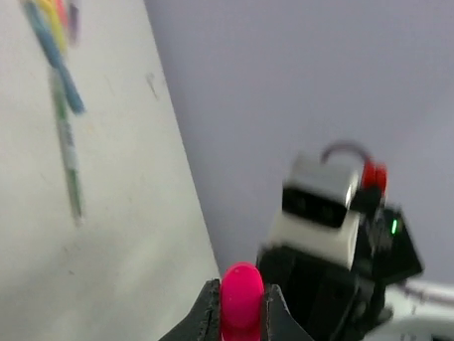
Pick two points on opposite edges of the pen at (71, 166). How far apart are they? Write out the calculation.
True size: about 15.3 cm
Edge pixels: (54, 69), (81, 224)
Size in the image = sqrt((81 - 54)^2 + (224 - 69)^2) = 157 px
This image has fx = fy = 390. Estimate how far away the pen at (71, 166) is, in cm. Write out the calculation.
Depth = focal length * true size / size in the image = 390 * 15.3 / 157 = 38.0 cm
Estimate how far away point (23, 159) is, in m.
0.305
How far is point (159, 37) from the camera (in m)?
0.762
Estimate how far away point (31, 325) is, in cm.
27.8
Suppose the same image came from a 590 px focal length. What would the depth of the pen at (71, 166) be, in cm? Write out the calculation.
Depth = focal length * true size / size in the image = 590 * 15.3 / 157 = 57.5 cm
